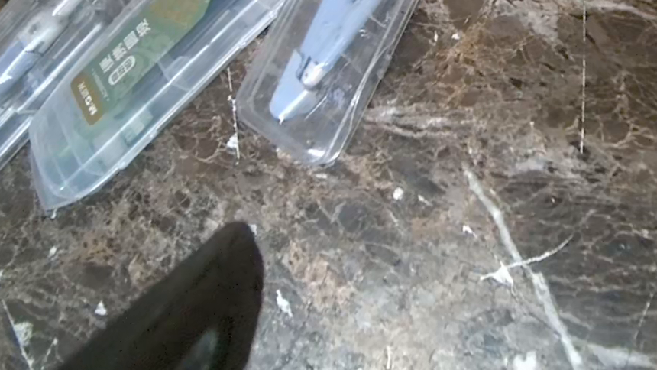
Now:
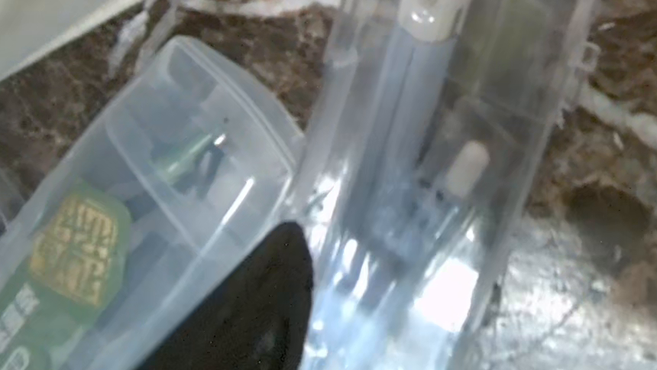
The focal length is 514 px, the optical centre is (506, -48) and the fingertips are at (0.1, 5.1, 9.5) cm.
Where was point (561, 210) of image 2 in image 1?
out of view
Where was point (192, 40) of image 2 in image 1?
out of view
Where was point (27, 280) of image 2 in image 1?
[145, 17]
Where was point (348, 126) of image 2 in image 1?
out of view
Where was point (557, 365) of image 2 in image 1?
[428, 80]
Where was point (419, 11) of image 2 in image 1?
out of view
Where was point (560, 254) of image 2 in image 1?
[438, 21]
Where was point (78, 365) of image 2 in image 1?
[162, 66]
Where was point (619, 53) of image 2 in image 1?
out of view
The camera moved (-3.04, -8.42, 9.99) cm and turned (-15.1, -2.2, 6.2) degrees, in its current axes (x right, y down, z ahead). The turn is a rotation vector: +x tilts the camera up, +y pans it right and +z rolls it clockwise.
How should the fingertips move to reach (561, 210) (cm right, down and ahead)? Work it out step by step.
In image 1: out of view, so can't triangulate
Estimated depth ≈ 10.5 cm
Right of the camera ≈ 1.1 cm
Down from the camera ≈ 4.9 cm
Offset = (right, down, depth) - fingertips = (1.1, 4.9, 10.5) - (0.1, 5.1, 9.5) = (1.0, -0.2, 1.0) cm
Would the fingertips close on that exact spot? maybe
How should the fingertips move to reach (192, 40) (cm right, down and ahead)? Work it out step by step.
In image 1: out of view, so can't triangulate
Estimated depth ≈ 11.5 cm
Right of the camera ≈ -7.1 cm
Down from the camera ≈ 1.8 cm
Offset = (right, down, depth) - fingertips = (-7.1, 1.8, 11.5) - (0.1, 5.1, 9.5) = (-7.2, -3.3, 2.0) cm
Would the fingertips close on that exact spot? no
